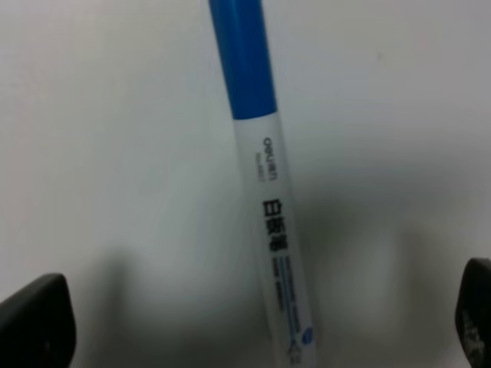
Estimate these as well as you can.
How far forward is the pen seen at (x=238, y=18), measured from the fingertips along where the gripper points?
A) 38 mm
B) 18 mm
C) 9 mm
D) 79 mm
A
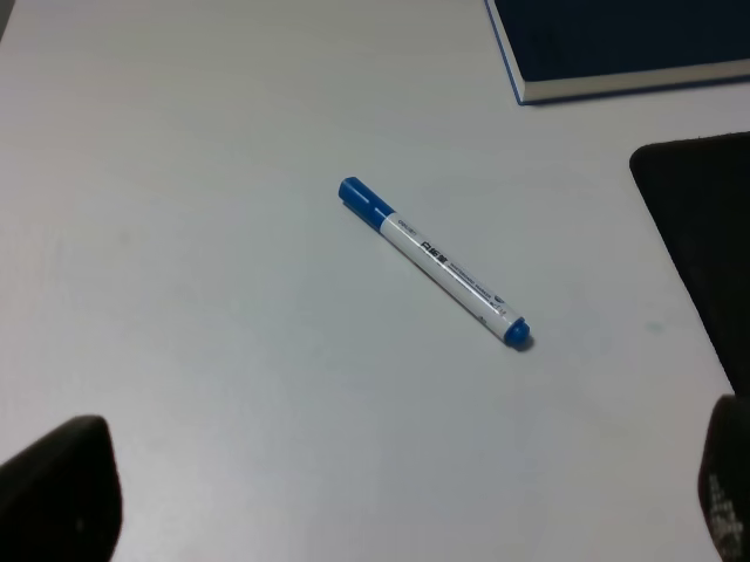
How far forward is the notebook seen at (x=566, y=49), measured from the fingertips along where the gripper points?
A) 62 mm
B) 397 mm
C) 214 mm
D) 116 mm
B
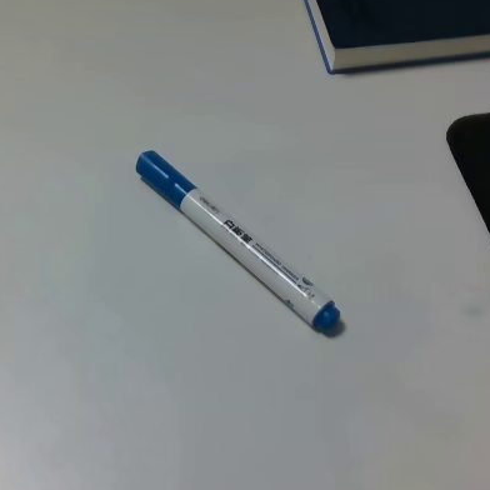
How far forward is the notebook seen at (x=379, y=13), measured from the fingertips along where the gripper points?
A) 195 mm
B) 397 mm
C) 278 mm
B
